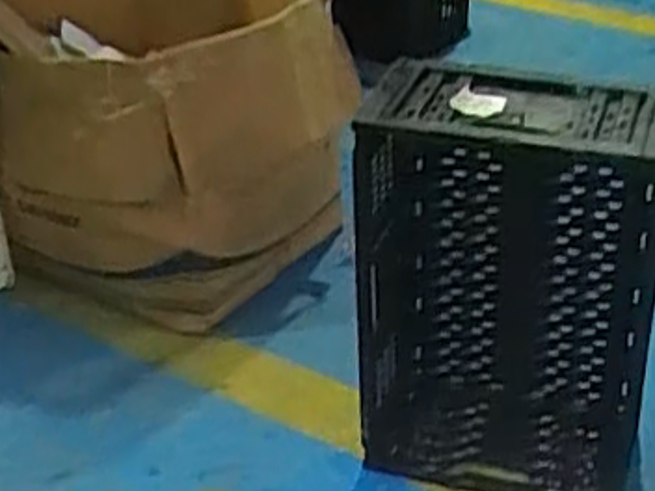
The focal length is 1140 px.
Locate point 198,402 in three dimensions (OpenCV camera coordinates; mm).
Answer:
(-220, 268, 1951)

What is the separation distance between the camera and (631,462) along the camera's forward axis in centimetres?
176.6

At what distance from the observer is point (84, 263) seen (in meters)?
2.271

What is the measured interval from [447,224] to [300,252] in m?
0.638

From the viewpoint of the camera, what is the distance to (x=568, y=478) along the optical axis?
5.832 feet

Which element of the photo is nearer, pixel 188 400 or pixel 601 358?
pixel 601 358

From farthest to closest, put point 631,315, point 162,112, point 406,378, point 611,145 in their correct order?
point 162,112
point 406,378
point 631,315
point 611,145

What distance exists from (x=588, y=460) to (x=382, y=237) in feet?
1.657

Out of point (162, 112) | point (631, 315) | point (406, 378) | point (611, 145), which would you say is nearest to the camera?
point (611, 145)

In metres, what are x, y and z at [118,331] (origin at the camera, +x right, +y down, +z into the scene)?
(-0.391, 0.162, 2.145)

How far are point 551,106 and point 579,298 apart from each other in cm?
37.6

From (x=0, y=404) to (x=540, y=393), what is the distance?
94.2cm

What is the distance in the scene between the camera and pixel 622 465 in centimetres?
176.5

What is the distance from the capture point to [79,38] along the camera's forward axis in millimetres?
2438

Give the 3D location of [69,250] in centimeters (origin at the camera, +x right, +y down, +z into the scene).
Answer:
(-50.6, 0.9, 225.9)

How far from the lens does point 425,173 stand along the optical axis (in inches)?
62.71

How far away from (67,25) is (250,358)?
3.231 feet

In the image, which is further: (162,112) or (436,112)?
(162,112)

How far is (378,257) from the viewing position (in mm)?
1613

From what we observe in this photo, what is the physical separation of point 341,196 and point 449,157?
76.5 centimetres

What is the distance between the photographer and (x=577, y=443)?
1.775 metres

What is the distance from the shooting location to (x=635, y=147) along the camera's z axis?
135.4 centimetres

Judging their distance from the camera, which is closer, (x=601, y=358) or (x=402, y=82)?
(x=402, y=82)
